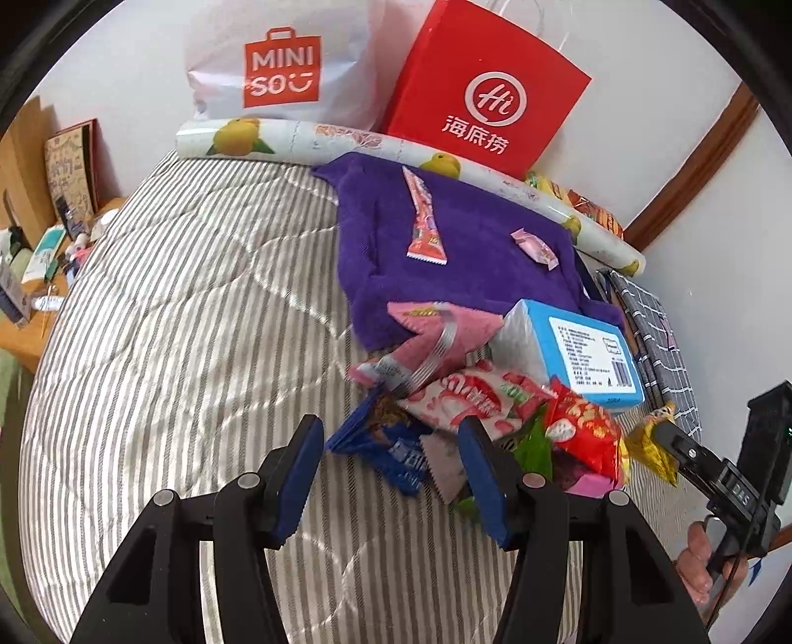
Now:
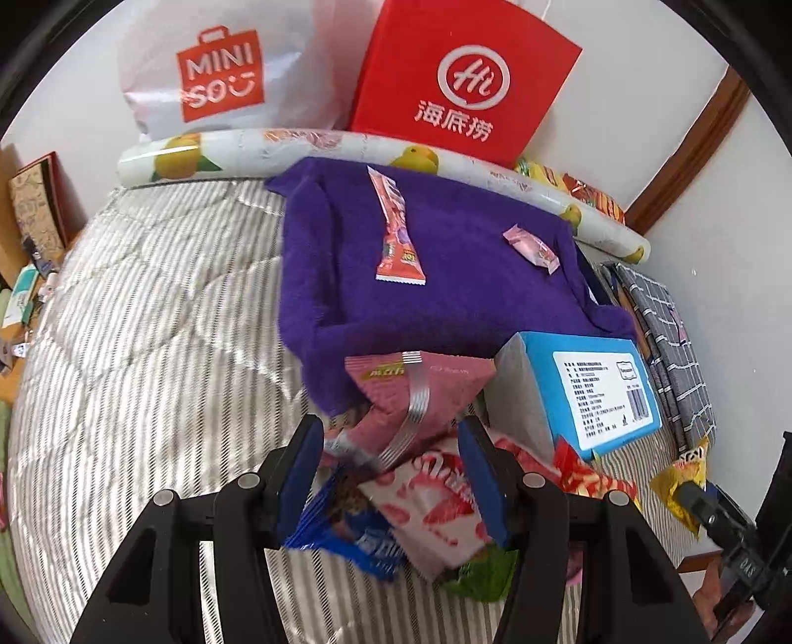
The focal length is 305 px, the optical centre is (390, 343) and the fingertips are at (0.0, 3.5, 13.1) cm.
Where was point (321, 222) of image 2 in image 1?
[367, 203]
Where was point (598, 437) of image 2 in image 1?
[586, 386]
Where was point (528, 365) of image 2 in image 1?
[529, 323]
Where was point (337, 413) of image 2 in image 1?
[375, 348]
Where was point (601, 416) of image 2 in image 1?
[589, 372]
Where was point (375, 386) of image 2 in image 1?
[413, 321]
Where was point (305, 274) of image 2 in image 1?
[359, 236]
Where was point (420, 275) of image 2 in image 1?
[443, 256]
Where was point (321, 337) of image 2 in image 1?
[373, 283]
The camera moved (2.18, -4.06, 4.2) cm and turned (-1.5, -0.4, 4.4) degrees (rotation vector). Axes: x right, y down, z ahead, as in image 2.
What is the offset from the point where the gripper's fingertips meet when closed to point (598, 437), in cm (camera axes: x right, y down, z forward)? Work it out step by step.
Same point in image 1: (586, 386)
Lens distortion: too large to triangulate
Depth ≈ 14.7 cm
Right of the camera ≈ 12.6 cm
Down from the camera ≈ 5.7 cm
From the fingertips = (right, down, depth) − fingertips = (12.6, 5.7, 14.7) − (0.0, 3.5, 13.1) = (12.6, 2.2, 1.6) cm
Between the fingers? no
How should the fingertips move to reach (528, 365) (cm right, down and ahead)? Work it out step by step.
Same point in image 1: (529, 323)
Lens distortion: too large to triangulate
Depth ≈ 16.2 cm
Right of the camera ≈ 7.9 cm
Down from the camera ≈ 1.2 cm
From the fingertips = (right, down, depth) − fingertips = (7.9, 1.2, 16.2) − (0.0, 3.5, 13.1) = (7.9, -2.3, 3.1) cm
Between the fingers? no
